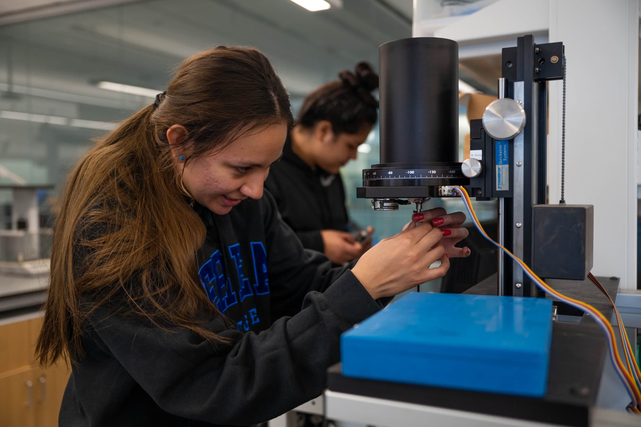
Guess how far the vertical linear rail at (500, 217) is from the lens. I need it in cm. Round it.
I'd estimate 93 cm.
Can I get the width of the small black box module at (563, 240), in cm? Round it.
Probably around 7 cm.
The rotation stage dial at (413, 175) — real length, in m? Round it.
I'd guess 0.13 m.
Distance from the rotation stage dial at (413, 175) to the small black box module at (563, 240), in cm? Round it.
Straight line: 21 cm.
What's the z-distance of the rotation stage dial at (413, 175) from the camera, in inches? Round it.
I'd estimate 37 in.
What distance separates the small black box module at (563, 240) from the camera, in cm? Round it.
About 87 cm from the camera.
